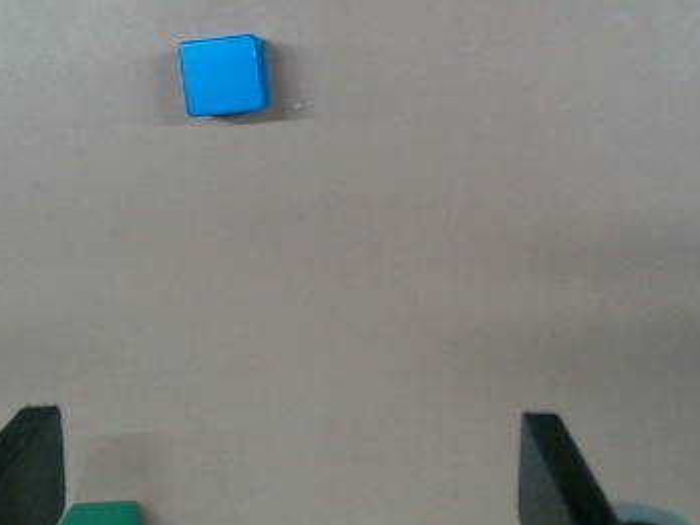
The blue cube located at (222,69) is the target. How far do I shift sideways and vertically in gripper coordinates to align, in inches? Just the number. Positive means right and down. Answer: -2.7, -2.8
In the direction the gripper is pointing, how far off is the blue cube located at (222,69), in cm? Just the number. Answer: 35.4
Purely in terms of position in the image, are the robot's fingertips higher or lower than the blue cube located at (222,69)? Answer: lower
